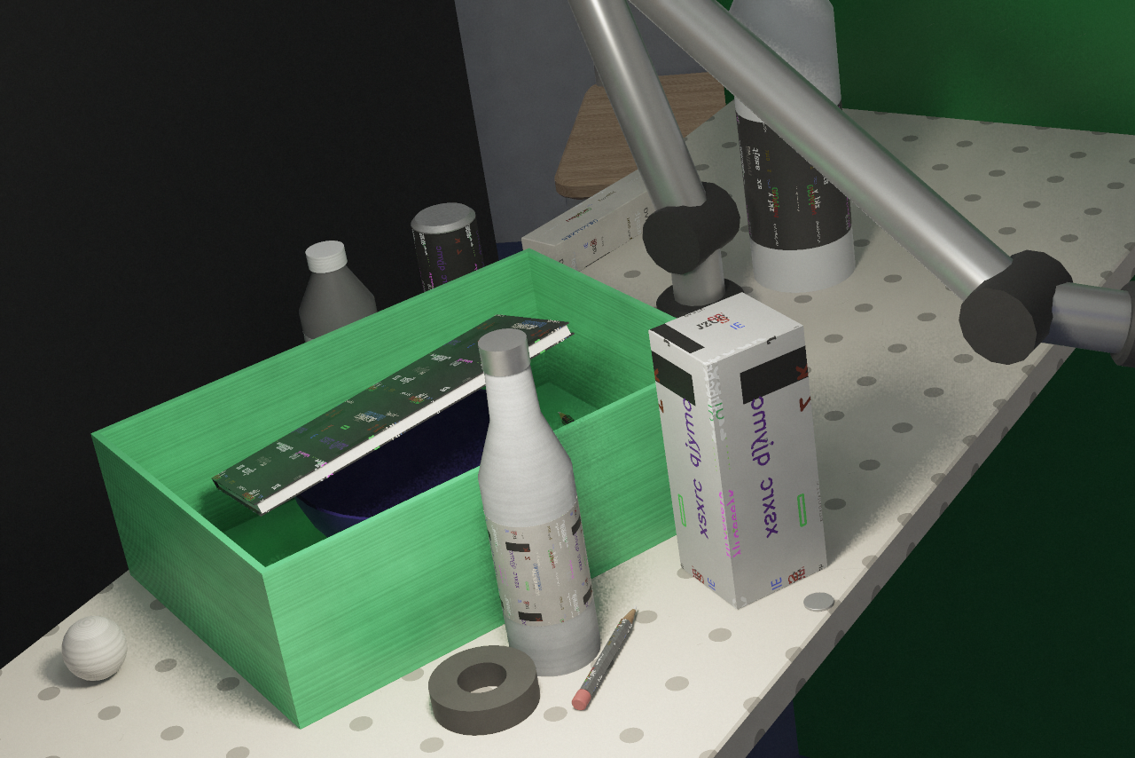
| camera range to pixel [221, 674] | 1.45 meters |
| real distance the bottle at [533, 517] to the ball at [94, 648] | 0.33 meters |
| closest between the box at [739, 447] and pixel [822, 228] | The box at [739, 447] |
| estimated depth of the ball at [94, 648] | 1.44 meters |
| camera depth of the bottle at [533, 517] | 1.34 meters |
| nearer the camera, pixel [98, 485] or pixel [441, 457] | Pixel [441, 457] |
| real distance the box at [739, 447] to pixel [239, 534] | 0.42 meters |
